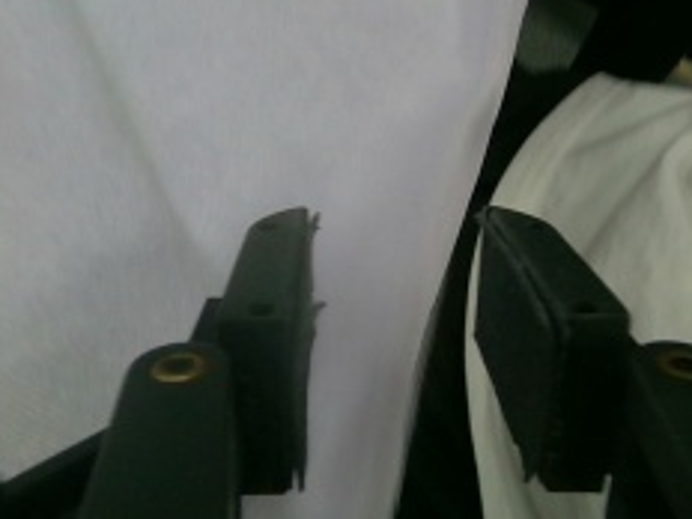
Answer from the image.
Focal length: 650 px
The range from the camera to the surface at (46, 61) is 15.8 cm.
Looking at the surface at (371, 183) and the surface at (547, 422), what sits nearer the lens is the surface at (547, 422).
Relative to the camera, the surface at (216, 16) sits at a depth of 18.5 cm.
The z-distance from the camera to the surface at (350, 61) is 19.3 cm.
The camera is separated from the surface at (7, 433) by 12.6 cm.
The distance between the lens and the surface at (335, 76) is 18.9 cm.
